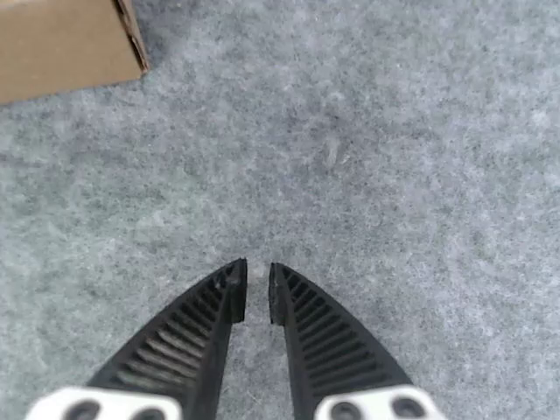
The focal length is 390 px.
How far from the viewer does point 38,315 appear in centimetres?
16.6

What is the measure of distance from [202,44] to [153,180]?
0.067 metres

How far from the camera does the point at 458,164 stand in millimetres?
186

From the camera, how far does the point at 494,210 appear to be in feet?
0.611

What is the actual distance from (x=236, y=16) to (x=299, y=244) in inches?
4.35

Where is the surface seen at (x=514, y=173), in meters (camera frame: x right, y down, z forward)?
(0.108, -0.018, 0.188)

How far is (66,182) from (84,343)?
6.9 centimetres

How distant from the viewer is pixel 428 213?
0.183 m

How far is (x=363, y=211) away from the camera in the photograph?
18.1 cm

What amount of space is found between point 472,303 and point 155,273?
5.67 inches

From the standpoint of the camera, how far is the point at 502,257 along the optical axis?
0.609 feet

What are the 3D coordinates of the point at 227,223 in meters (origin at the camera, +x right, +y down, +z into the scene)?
(-0.027, 0.006, 0.177)

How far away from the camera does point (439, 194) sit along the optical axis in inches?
7.25

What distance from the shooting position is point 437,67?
0.188m

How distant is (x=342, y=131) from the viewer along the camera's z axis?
0.599ft

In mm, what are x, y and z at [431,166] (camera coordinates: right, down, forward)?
(68, -21, 185)

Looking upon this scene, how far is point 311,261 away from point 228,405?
0.072 metres

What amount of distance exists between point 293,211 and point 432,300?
7.5cm
